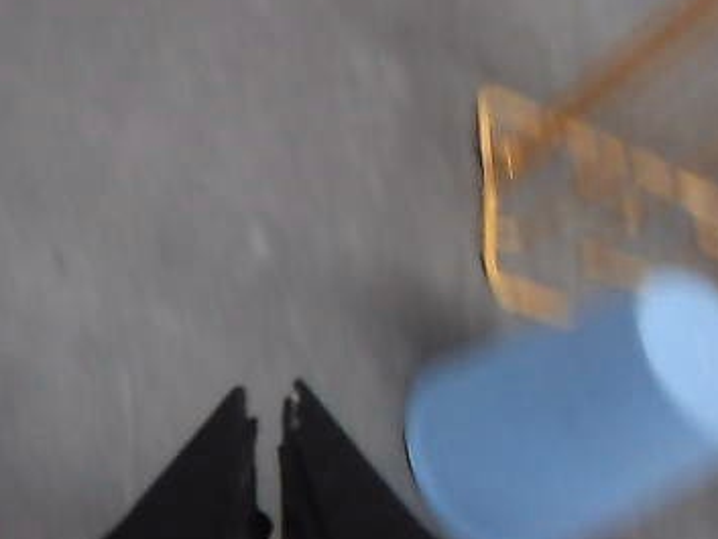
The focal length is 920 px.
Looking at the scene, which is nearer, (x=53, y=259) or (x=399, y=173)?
(x=53, y=259)

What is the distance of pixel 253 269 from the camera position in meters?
0.37

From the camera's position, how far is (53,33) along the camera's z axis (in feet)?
1.24

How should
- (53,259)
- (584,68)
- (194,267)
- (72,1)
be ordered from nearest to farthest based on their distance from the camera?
(53,259)
(194,267)
(72,1)
(584,68)

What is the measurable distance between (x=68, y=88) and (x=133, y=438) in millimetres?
150

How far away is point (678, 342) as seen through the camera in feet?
0.98

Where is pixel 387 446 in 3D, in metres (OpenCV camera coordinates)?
(0.010, 0.067, 0.363)

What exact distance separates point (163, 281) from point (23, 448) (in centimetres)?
8.3

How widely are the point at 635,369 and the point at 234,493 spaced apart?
0.22 metres

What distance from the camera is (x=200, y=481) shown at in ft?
0.32

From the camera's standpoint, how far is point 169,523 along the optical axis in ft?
0.29

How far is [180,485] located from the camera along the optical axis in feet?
0.32

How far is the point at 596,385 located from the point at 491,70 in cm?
27.2

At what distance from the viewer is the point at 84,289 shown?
32.6 cm

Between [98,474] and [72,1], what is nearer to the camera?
[98,474]

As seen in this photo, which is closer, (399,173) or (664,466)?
(664,466)

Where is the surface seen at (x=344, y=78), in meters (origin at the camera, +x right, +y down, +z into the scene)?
(-0.007, -0.096, 0.461)

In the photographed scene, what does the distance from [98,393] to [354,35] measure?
0.26 m

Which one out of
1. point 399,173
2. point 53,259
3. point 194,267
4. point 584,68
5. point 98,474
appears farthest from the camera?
point 584,68

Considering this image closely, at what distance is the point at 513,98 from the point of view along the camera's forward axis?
526 mm

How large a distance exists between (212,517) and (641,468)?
236 mm

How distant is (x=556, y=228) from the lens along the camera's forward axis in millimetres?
483

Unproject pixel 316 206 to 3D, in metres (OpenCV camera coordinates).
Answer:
(-0.019, -0.028, 0.405)
